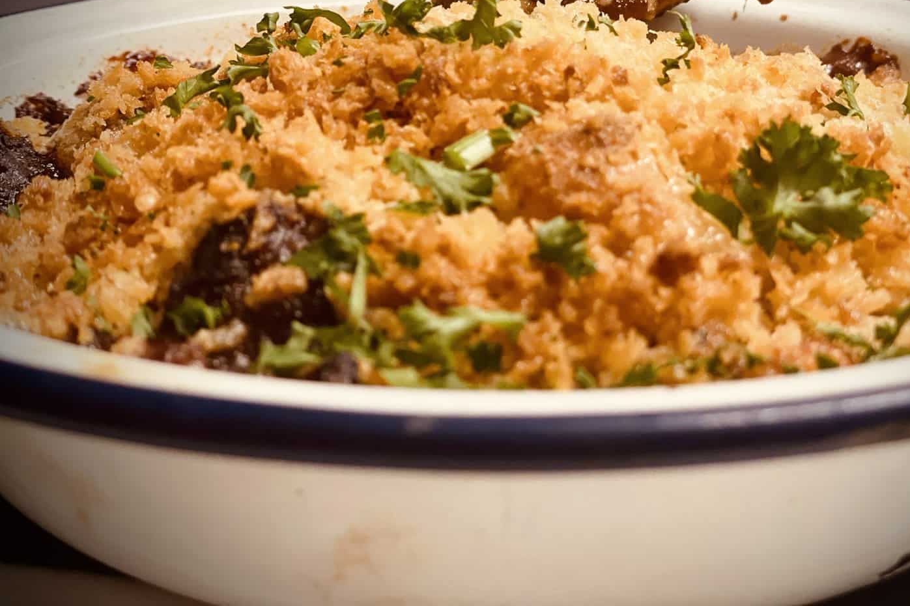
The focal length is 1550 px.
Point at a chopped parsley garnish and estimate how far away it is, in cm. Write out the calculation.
Pixel: (797, 189)
Endpoints: (697, 189), (889, 191)
Apparent size = √((889 − 697)² + (191 − 189)²) = 192 px
True size ≈ 3.8 cm
Distance from the camera = focal length × true size ÷ apparent size = 1550 × 3.8 ÷ 192 = 30.7 cm
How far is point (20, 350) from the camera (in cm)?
25.4
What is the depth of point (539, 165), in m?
0.30
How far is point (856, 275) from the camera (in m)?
0.30
